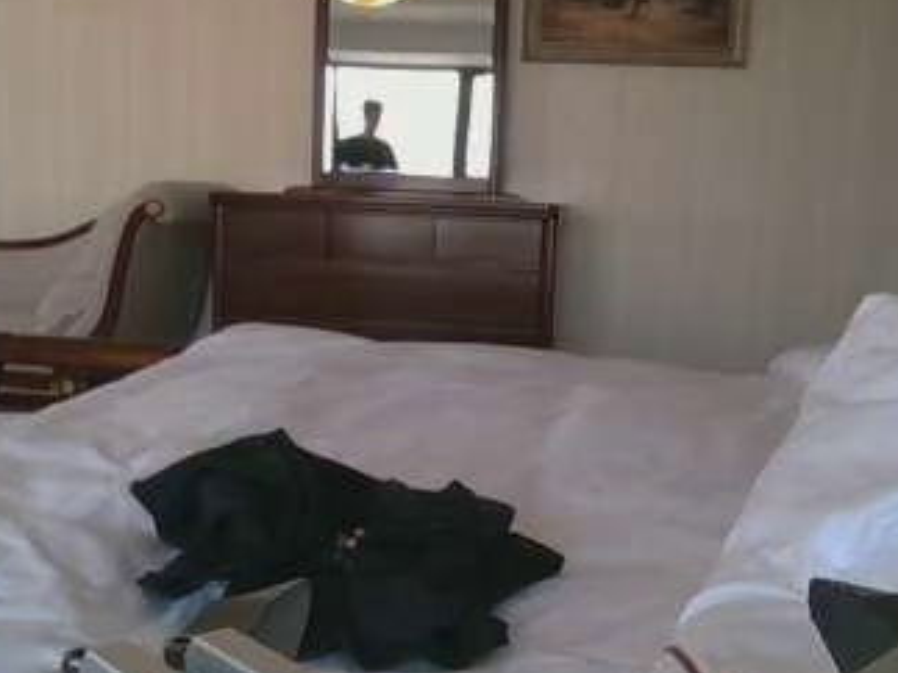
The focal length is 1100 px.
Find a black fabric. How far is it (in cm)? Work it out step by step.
Pixel: (407, 565)
Edges: (139, 501), (495, 603)
Size in the image = √((495 − 139)² + (603 − 501)²) = 370 px
Physical size ≈ 28.0 cm
Depth = focal length × physical size / size in the image = 1100 × 28.0 / 370 = 83.2 cm
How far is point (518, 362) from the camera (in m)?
1.84
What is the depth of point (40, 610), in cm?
73.7
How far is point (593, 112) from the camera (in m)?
3.90
